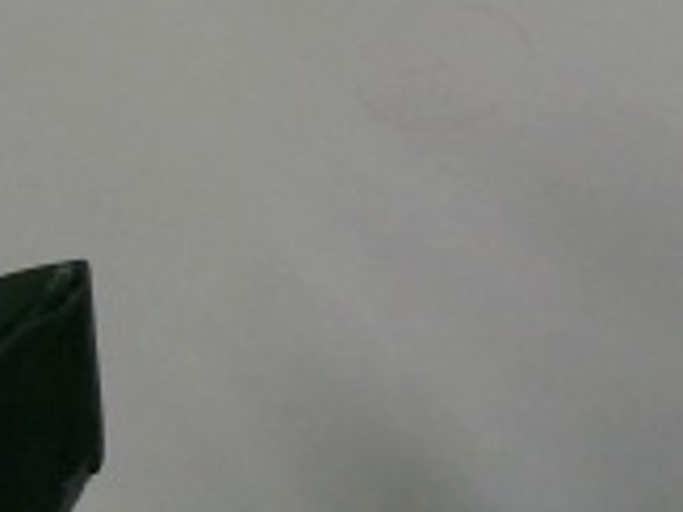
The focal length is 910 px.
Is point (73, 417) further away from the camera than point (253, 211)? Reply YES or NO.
NO
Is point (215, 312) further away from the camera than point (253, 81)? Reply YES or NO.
NO
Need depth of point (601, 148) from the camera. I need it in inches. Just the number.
7.0
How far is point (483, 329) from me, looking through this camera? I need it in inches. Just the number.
6.5
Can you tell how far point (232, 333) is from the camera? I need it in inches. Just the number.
7.1
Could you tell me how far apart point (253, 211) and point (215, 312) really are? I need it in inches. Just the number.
0.9
